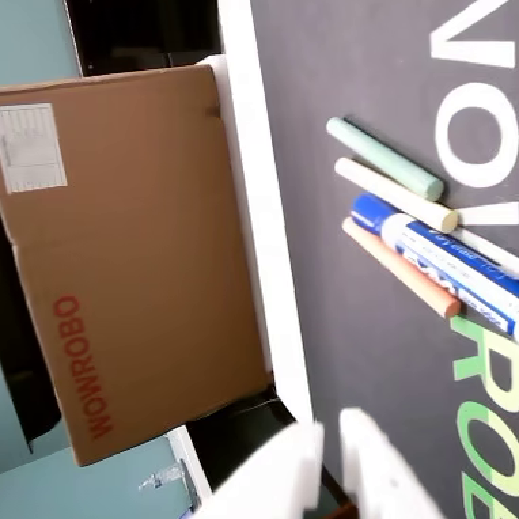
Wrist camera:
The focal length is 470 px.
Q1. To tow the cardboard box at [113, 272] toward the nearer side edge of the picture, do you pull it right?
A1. no

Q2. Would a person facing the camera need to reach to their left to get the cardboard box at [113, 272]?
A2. no

